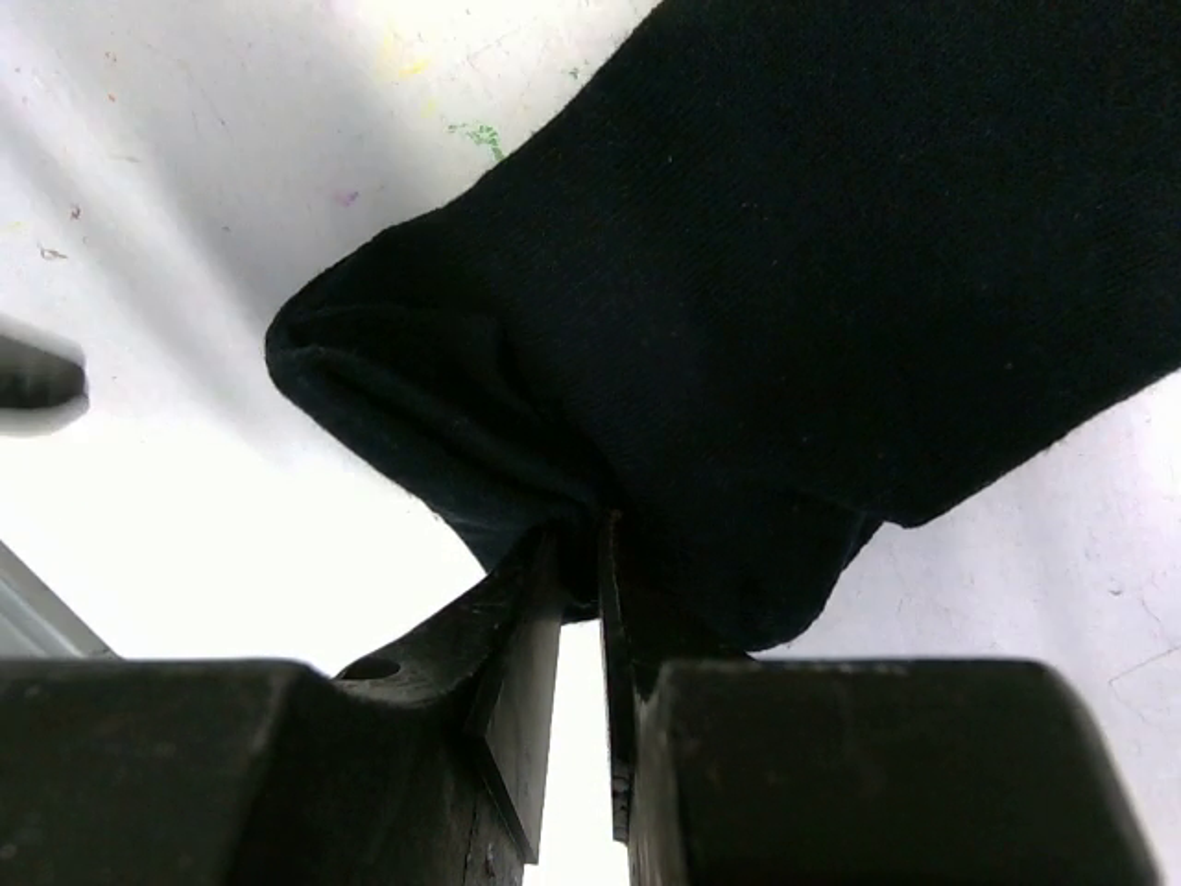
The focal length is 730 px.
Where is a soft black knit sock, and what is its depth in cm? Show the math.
Location: (831, 253)
Endpoints: (624, 46), (947, 507)
Span in pixels = √((947 − 624)² + (507 − 46)²) = 563 px
True span ≈ 8.7 cm
Distance from the camera = focal length × true span / span in pixels = 730 × 8.7 / 563 = 11.3 cm
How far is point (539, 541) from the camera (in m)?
0.127
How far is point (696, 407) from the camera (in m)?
0.125
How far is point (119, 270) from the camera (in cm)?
15.3
